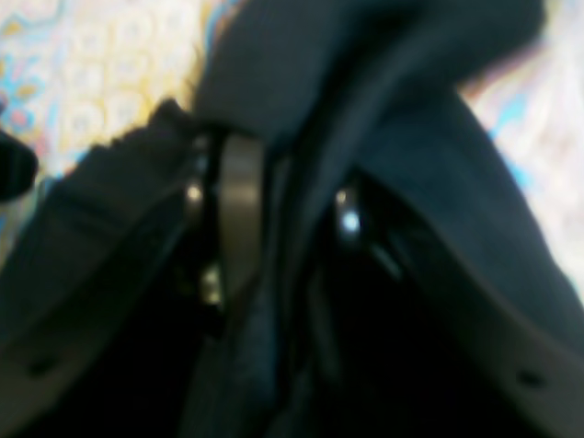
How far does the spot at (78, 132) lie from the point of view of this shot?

about 10.5 inches

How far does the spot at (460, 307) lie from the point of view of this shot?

about 2.7 inches

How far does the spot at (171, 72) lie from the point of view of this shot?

about 10.4 inches

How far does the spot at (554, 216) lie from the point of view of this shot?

about 8.0 inches

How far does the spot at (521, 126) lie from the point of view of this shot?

about 8.5 inches

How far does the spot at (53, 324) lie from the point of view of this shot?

about 2.6 inches

